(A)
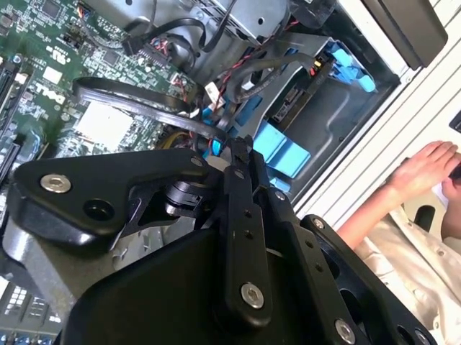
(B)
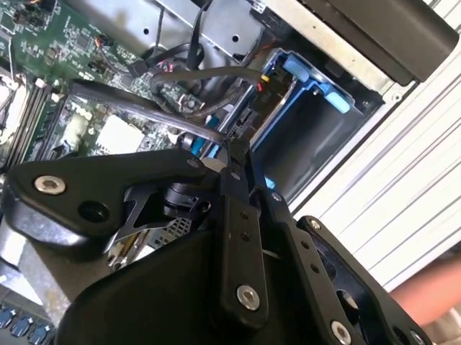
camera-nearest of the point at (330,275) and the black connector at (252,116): the point at (330,275)
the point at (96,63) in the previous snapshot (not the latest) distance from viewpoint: 27.9 centimetres
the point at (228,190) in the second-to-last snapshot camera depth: 10.5 centimetres
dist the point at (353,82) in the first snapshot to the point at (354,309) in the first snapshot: 20.7 centimetres
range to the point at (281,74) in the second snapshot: 17.7 centimetres
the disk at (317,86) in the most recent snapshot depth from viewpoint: 19.9 centimetres
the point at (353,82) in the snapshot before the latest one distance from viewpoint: 24.6 centimetres
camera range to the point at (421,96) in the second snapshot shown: 31.4 centimetres
